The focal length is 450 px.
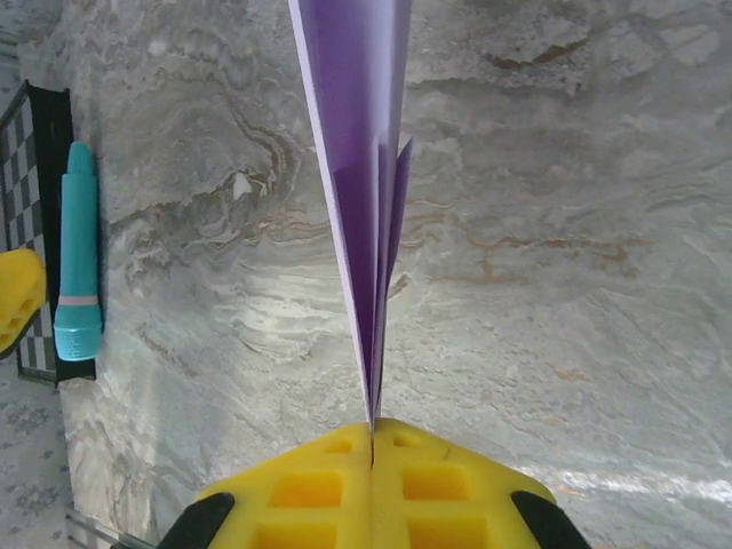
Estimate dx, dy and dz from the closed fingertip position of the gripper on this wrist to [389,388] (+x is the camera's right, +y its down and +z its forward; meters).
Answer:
(0.010, 0.024, 0.140)

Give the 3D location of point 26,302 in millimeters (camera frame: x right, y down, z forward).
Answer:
(-197, 16, 255)

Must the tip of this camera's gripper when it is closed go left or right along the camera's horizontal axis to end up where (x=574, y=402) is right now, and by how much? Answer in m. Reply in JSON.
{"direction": "right", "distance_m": 0.079}

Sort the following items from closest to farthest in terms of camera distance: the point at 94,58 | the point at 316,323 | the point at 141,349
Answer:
the point at 316,323, the point at 141,349, the point at 94,58

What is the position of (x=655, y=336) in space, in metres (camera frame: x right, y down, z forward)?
(0.100, 0.021, 0.153)

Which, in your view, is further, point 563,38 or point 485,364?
point 485,364

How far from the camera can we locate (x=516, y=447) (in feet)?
0.621

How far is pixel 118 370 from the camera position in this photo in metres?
0.486

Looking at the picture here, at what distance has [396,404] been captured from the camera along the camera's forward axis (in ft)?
0.758

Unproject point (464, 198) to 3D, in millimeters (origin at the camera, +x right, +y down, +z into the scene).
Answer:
(43, -34, 198)

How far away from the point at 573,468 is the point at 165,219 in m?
0.361

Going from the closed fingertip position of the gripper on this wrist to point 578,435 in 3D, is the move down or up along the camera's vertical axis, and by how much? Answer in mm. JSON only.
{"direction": "down", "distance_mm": 27}

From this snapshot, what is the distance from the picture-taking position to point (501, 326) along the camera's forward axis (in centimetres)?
19.0

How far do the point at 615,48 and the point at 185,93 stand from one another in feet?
1.032

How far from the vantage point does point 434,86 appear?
0.205 meters

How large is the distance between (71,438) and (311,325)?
1.815 ft

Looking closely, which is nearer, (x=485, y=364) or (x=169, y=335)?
(x=485, y=364)

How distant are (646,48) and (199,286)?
322 millimetres

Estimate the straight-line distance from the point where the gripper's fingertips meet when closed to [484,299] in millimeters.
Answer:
116

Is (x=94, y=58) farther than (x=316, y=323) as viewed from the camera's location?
Yes

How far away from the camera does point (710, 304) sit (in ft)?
0.468

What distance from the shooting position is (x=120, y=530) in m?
0.513

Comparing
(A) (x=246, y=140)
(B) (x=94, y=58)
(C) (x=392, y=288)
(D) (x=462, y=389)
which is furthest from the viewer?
(B) (x=94, y=58)

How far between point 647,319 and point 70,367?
0.570m

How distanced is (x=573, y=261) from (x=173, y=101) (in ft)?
1.124

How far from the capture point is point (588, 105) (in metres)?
0.163

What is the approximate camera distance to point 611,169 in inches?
6.27
